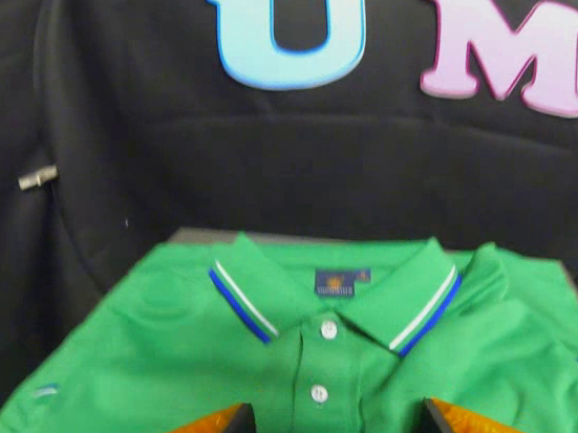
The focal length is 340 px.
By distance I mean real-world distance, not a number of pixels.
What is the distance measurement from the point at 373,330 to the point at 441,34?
0.667 meters

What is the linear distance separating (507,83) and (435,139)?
0.718ft

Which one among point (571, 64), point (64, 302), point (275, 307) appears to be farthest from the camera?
point (64, 302)

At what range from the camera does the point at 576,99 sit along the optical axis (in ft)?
1.676

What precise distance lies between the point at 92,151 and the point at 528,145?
105.6cm

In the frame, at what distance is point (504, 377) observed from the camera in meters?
0.133

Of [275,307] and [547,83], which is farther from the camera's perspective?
[547,83]

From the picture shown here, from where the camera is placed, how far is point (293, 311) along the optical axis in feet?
0.624

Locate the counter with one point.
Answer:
(204,236)

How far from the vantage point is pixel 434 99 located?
2.020 ft

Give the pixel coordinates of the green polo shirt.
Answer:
[329, 386]

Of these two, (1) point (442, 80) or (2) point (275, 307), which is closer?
(2) point (275, 307)

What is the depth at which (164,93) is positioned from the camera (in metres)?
0.712

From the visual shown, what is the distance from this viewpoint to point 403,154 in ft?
2.257

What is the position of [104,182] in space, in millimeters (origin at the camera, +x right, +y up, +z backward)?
(-517, 124, -862)

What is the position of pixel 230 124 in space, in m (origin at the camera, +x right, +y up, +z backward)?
(-0.132, 0.234, -0.727)

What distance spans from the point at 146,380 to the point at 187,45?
737 millimetres

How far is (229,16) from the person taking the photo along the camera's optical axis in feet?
1.958

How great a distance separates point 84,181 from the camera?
0.835 m
